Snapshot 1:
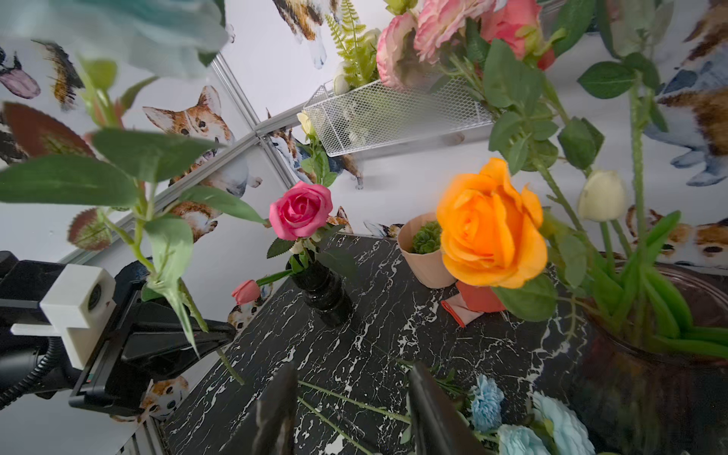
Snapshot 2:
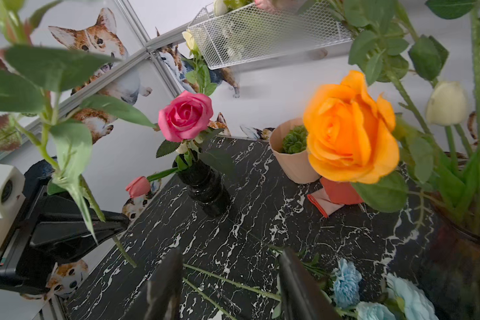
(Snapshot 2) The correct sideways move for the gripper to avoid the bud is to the left.
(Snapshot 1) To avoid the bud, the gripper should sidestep left.
